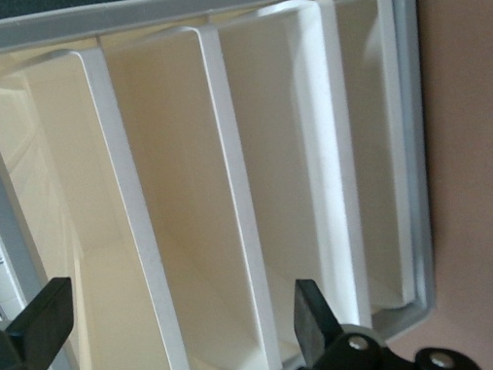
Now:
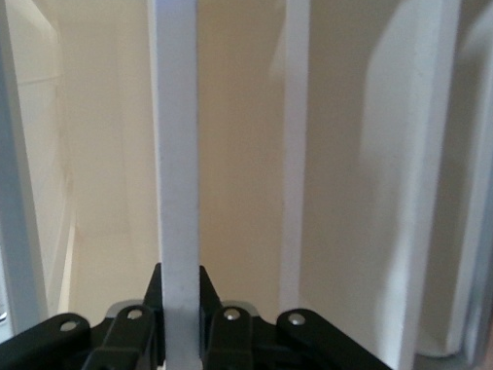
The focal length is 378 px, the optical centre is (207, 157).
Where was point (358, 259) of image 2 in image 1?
[315, 243]
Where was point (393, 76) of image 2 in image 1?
[306, 95]
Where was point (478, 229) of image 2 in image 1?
[406, 198]
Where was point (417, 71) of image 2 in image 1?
[321, 92]
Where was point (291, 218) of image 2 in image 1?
[246, 227]
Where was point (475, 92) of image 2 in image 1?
[377, 91]
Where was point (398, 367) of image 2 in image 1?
[359, 324]
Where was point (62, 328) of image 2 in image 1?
on the gripper
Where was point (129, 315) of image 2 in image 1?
on the gripper
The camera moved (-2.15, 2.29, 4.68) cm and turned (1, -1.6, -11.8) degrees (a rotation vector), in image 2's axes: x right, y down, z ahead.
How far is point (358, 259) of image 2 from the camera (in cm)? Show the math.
In image 1: (315, 243)
Lens distortion: small
Corrected for the turn = (315, 243) rotated by (-1, 1.6, 11.8) degrees = (306, 272)
Shift in x = 306 - 358 = -52 px
Pixels from centre = 306 - 207 = 99 px
Depth = (focal length * move right - pixels from centre * move ahead) / shift = (378 * (-2.15) - 99 * 4.68) / (-52) = (-812.7 - 463.32) / (-52) = -1276.02 / (-52) = 24.5 cm
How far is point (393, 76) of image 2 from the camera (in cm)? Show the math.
In image 1: (306, 95)
Lens distortion: small
Corrected for the turn = (306, 95) rotated by (-1, 1.6, 11.8) degrees = (327, 124)
Shift in x = 327 - 393 = -66 px
Pixels from centre = 327 - 207 = 120 px
Depth = (focal length * move right - pixels from centre * move ahead) / shift = (378 * (-2.15) - 120 * 4.68) / (-66) = (-812.7 - 561.6) / (-66) = -1374.3 / (-66) = 20.8 cm
